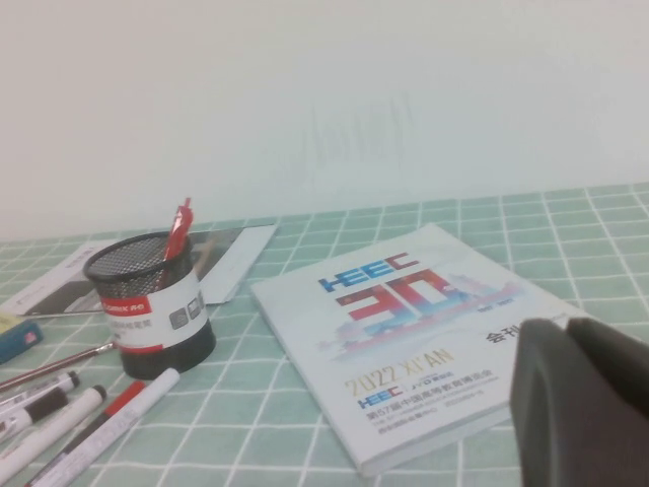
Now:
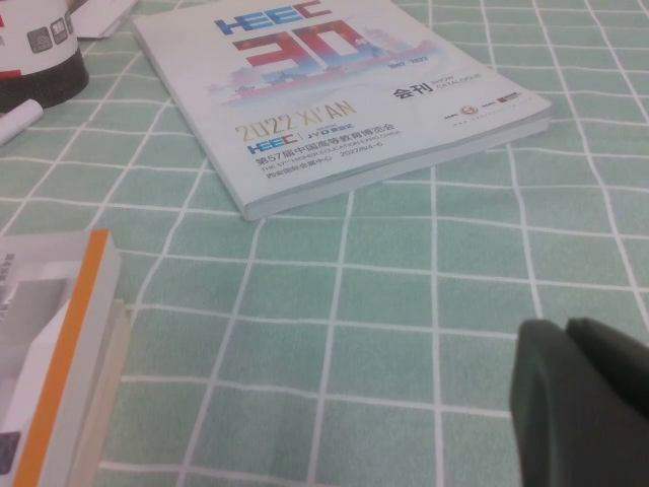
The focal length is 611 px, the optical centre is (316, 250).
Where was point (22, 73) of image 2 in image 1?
[164, 346]
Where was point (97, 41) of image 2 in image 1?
[221, 305]
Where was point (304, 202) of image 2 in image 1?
[416, 455]
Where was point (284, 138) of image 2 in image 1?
[390, 390]
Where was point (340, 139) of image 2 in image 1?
[442, 388]
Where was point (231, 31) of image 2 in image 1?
[333, 289]
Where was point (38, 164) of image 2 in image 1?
[177, 429]
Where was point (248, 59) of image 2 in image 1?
[350, 313]
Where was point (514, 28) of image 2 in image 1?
[592, 262]
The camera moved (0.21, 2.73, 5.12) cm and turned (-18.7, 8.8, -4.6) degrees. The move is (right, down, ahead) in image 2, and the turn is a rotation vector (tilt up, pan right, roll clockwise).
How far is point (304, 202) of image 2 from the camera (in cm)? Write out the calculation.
Match in image 1: (416, 455)
Lens distortion: small
Corrected for the turn = (416, 455) rotated by (18.7, -8.8, 4.6) degrees = (310, 250)
Parallax in y = 250 - 202 = 48 px
Pixels from centre = 250 - 250 = 0 px
Depth = (focal length · move down - pixels from centre · move ahead) / parallax = (611 · 2.73 - 0 · 5.12) / 48 = (1668.03 - 0) / 48 = 1668.03 / 48 = 34.8 cm
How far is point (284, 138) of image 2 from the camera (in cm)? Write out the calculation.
Match in image 1: (390, 390)
Lens distortion: small
Corrected for the turn = (390, 390) rotated by (18.7, -8.8, 4.6) degrees = (291, 189)
Parallax in y = 189 - 138 = 51 px
Pixels from centre = 189 - 250 = -61 px
Depth = (focal length · move down - pixels from centre · move ahead) / parallax = (611 · 2.73 - (-61) · 5.12) / 51 = (1668.03 - (-312.32)) / 51 = 1980.35 / 51 = 38.8 cm
